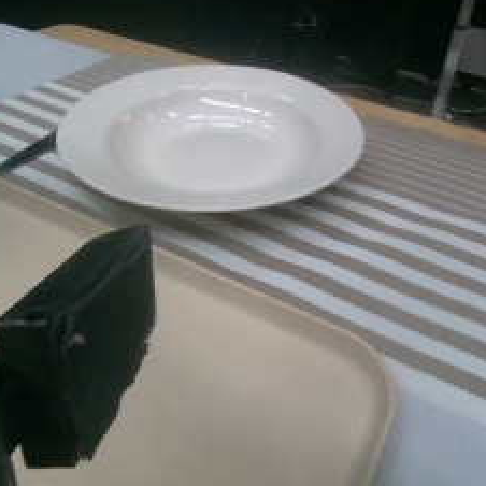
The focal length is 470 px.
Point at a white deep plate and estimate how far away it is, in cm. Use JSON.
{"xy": [196, 136], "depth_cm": 37.4}
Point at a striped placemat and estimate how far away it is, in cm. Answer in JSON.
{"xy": [392, 252], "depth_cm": 29.1}
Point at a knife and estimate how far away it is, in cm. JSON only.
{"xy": [44, 145], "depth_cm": 35.8}
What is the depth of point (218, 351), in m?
0.225
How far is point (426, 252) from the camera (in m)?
0.293
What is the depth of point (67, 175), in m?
0.334
